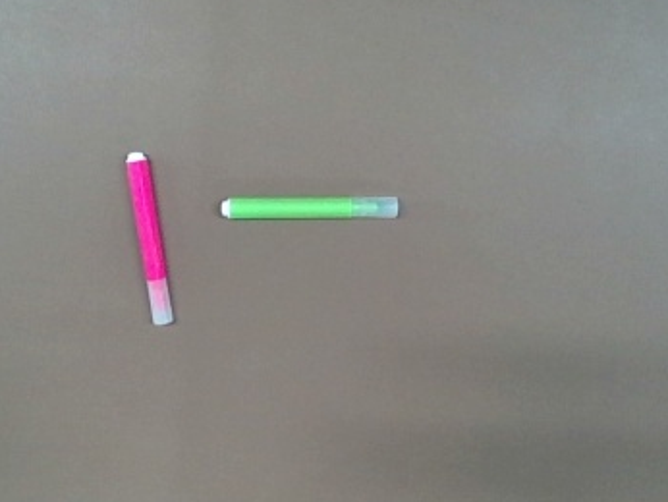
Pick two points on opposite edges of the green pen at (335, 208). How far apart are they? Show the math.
Real size ≈ 13.5 cm
Endpoints: (221, 208), (398, 208)
Apparent size = 398 - 221 = 177 px
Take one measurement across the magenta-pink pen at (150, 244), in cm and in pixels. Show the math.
Real size ≈ 13.3 cm
Endpoints: (136, 152), (163, 324)
Apparent size = √((163 - 136)² + (324 - 152)²) = 174 px
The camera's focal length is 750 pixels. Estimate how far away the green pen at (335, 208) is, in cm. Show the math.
Distance = focal length · real size / apparent size = 750 · 13.5 / 177 = 57.2 cm
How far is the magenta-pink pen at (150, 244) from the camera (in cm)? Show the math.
Distance = focal length · real size / apparent size = 750 · 13.3 / 174 = 57.3 cm
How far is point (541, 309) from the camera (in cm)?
58.2
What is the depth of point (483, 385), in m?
0.595
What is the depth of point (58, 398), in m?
0.607
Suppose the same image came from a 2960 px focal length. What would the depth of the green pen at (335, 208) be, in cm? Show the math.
Distance = focal length · real size / apparent size = 2960 · 13.5 / 177 = 225.8 cm
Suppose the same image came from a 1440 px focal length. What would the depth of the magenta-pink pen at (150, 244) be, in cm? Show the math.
Distance = focal length · real size / apparent size = 1440 · 13.3 / 174 = 110.1 cm
